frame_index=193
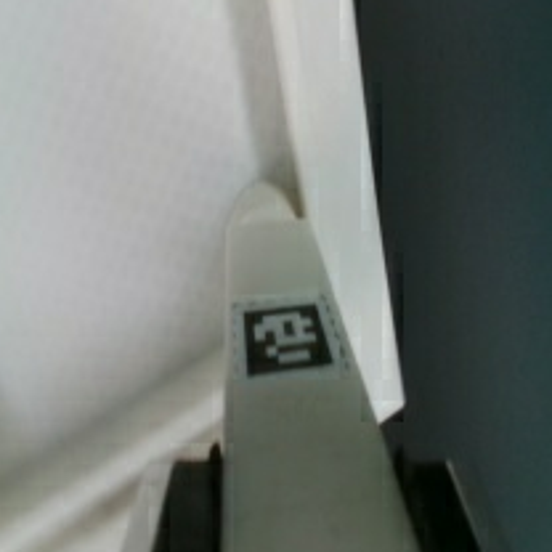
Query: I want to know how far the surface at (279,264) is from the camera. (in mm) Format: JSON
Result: {"value_mm": 114}
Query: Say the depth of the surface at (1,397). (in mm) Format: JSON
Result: {"value_mm": 187}
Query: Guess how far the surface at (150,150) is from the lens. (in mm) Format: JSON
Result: {"value_mm": 176}
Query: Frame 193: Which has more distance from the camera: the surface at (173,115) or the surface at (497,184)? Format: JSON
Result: {"value": "surface at (497,184)"}
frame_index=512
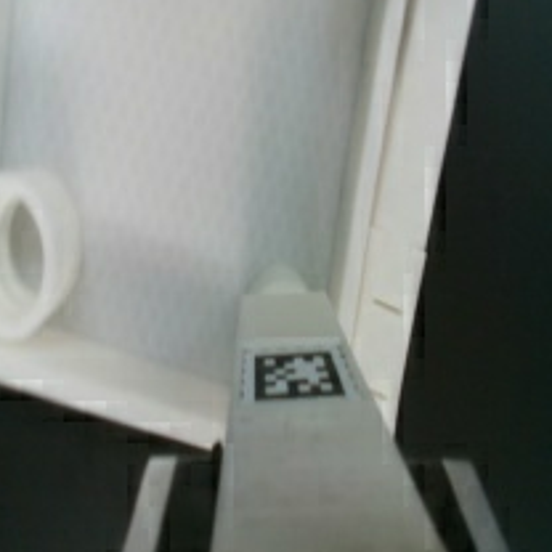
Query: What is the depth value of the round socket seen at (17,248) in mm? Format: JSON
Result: {"value_mm": 175}
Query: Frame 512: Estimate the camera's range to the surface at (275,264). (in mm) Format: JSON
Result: {"value_mm": 184}
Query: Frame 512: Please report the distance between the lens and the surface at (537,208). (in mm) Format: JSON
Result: {"value_mm": 188}
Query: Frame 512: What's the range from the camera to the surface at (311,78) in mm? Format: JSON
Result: {"value_mm": 177}
